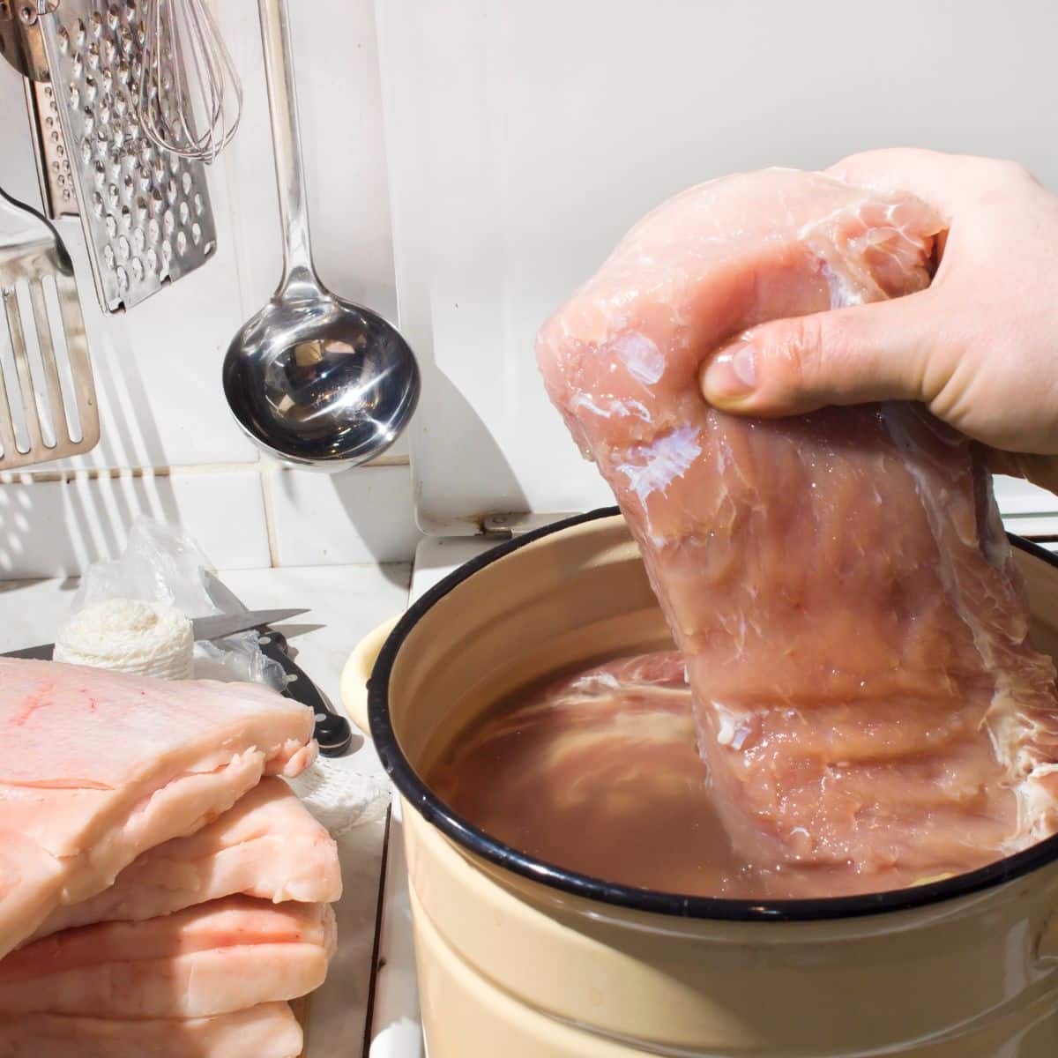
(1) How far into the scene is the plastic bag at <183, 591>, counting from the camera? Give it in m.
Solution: 0.991 meters.
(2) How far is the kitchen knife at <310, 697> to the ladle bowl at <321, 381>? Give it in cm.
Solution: 18.8 centimeters.
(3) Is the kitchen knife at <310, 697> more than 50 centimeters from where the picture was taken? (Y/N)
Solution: Y.
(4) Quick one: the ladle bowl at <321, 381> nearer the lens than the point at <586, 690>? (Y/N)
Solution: N.
